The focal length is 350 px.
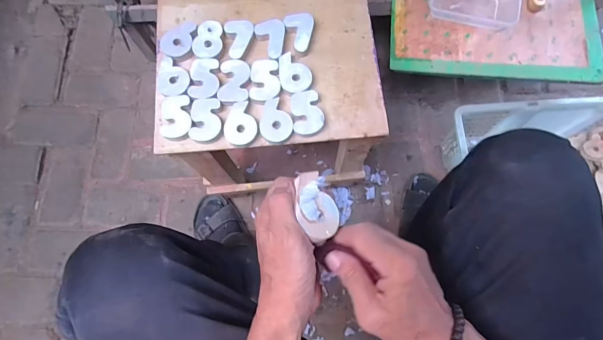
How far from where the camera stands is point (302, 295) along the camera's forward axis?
0.965 ft

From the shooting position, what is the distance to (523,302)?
0.315 metres

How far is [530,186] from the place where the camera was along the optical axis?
31.3 cm

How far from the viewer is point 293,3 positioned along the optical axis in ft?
1.819

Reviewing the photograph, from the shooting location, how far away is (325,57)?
0.523 meters

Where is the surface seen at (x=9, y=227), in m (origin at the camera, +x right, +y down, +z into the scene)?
(-0.698, 0.138, 0.840)

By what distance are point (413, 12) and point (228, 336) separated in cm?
67.8

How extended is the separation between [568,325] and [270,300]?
0.264 metres

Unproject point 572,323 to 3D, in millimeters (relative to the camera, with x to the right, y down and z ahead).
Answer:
(240, 136, 307)

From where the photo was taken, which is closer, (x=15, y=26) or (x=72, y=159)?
(x=72, y=159)

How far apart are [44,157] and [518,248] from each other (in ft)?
3.384

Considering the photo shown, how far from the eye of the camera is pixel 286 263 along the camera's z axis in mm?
285

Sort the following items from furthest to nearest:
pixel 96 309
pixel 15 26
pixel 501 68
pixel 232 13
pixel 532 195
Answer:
1. pixel 15 26
2. pixel 501 68
3. pixel 232 13
4. pixel 532 195
5. pixel 96 309

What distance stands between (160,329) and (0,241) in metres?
0.809

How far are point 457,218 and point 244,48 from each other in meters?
0.372

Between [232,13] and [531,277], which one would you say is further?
[232,13]

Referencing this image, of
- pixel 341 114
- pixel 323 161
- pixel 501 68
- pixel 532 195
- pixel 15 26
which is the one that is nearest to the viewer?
pixel 532 195

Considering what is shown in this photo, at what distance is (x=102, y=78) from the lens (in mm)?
967

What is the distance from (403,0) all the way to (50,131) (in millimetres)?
921

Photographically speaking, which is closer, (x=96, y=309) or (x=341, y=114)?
(x=96, y=309)

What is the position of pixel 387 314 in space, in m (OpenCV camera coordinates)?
(0.070, 0.118, 0.285)

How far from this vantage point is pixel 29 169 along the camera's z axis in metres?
0.879

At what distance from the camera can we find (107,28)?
998 millimetres
